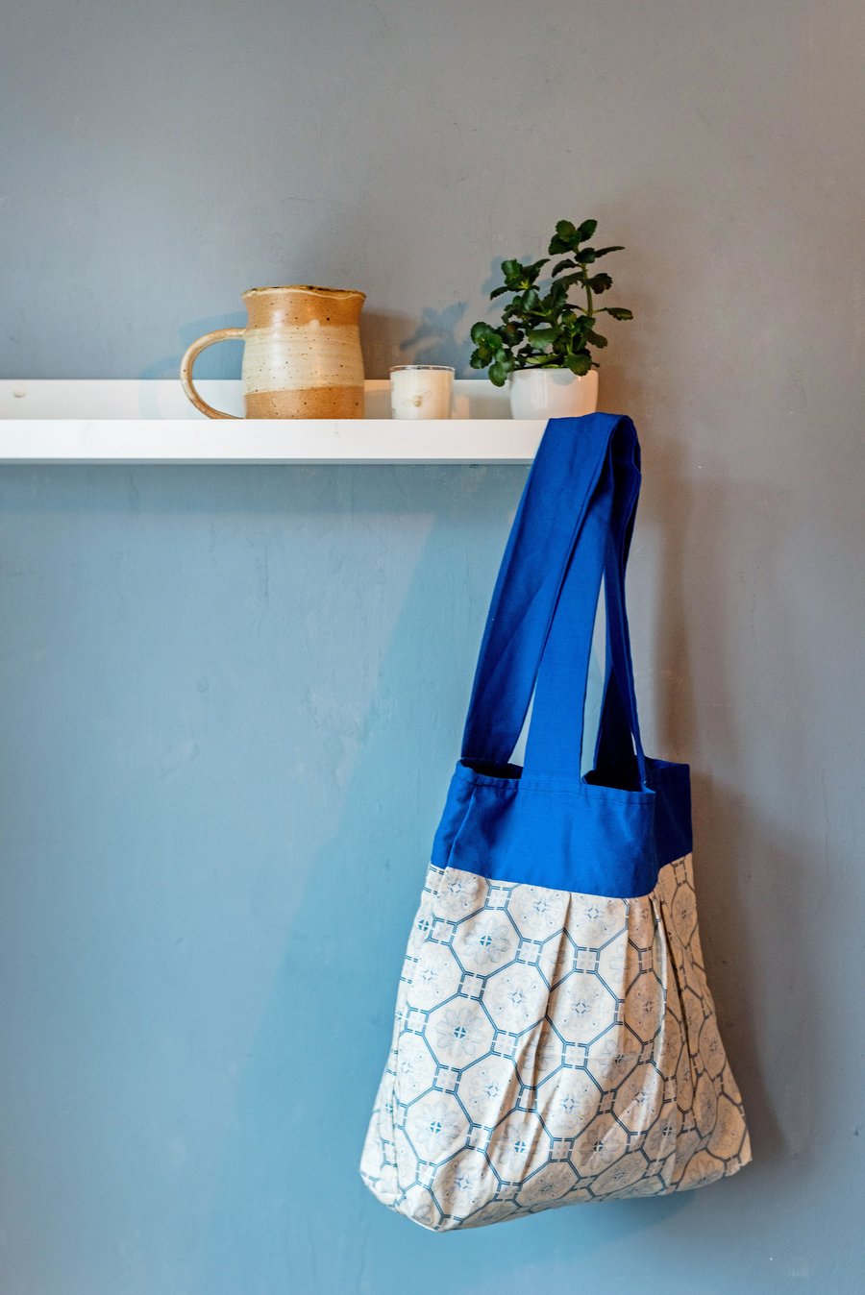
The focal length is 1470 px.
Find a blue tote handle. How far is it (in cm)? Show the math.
Pixel: (561, 606)
Opposite edges: (535, 772), (592, 415)
Span in the image = √((592 - 535)² + (772 - 415)²) = 362 px
Actual span ≈ 30.9 cm
Depth = focal length × actual span / span in the image = 1470 × 30.9 / 362 = 125.5 cm
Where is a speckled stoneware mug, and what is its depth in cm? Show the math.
Pixel: (294, 354)
Opposite edges: (182, 380), (358, 338)
Span in the image = √((358 - 182)² + (380 - 338)²) = 181 px
Actual span ≈ 15.5 cm
Depth = focal length × actual span / span in the image = 1470 × 15.5 / 181 = 125.9 cm
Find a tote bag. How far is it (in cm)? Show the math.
Pixel: (556, 907)
Opposite edges: (543, 1205), (581, 421)
Span in the image = √((581 - 543)² + (1205 - 421)²) = 785 px
Actual span ≈ 64.8 cm
Depth = focal length × actual span / span in the image = 1470 × 64.8 / 785 = 121.3 cm
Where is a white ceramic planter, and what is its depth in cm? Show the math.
Pixel: (552, 394)
Opposite edges: (510, 394), (597, 393)
Span in the image = √((597 - 510)² + (394 - 393)²) = 87 px
Actual span ≈ 7.4 cm
Depth = focal length × actual span / span in the image = 1470 × 7.4 / 87 = 125.0 cm
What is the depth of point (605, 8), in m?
1.318
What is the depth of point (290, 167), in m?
1.323
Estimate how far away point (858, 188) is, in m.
1.332
